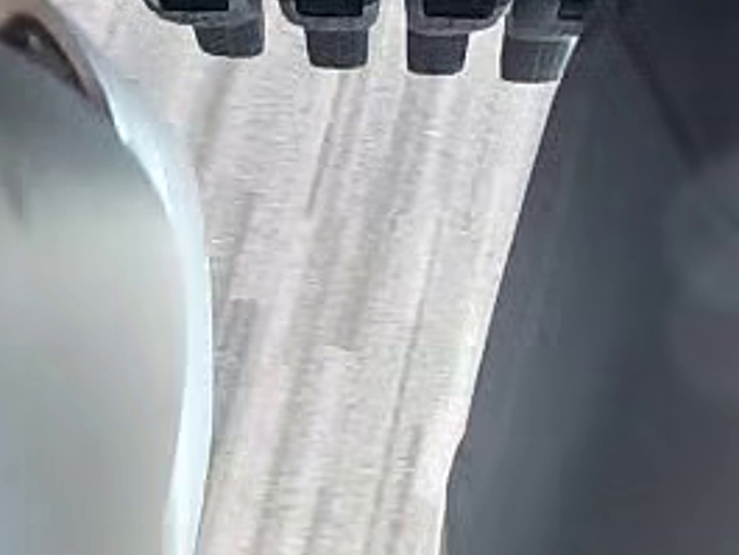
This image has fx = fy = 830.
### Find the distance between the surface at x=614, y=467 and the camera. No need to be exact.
Looks like 6 cm.

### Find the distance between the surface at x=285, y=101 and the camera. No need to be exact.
Looks like 65 cm.

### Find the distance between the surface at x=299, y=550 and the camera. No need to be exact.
Looks like 70 cm.

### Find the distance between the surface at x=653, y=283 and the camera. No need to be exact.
Looks like 6 cm.

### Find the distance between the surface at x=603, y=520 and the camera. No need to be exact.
Looks like 6 cm.

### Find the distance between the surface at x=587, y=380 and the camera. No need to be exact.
Looks like 6 cm.

